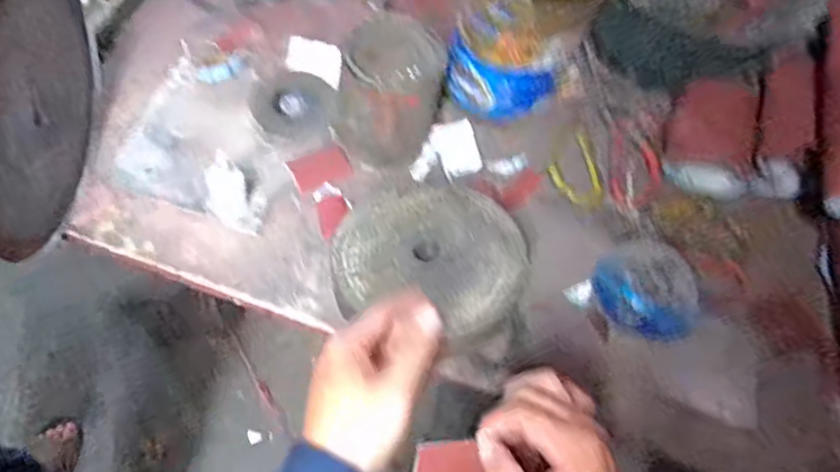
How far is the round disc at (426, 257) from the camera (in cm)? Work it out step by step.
Endpoints: (331, 263), (529, 263)
Actual size ≈ 17.2 cm
Size in the image = 529 − 331 = 198 px
Focal length ≈ 690 px
Depth = focal length × actual size ÷ size in the image = 690 × 17.2 ÷ 198 = 59.9 cm
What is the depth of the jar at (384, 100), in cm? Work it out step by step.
Endpoints: (390, 11), (390, 169)
Actual size ≈ 15.4 cm
Size in the image = 169 − 11 = 158 px
Depth = focal length × actual size ÷ size in the image = 690 × 15.4 ÷ 158 = 67.3 cm
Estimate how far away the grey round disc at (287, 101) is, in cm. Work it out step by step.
Endpoints: (249, 104), (334, 104)
Actual size ≈ 8.8 cm
Size in the image = 334 − 249 = 85 px
Depth = focal length × actual size ÷ size in the image = 690 × 8.8 ÷ 85 = 71.4 cm
